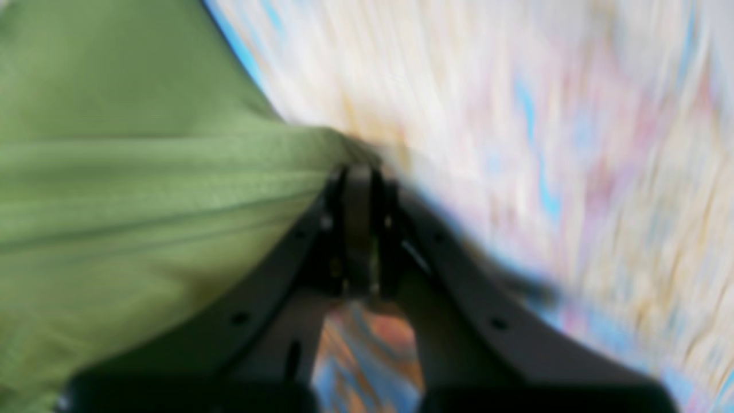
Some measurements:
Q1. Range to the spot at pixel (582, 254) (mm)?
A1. 147

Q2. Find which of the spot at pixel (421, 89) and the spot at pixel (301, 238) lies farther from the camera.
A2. spot at pixel (421, 89)

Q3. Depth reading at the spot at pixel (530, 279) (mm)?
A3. 152

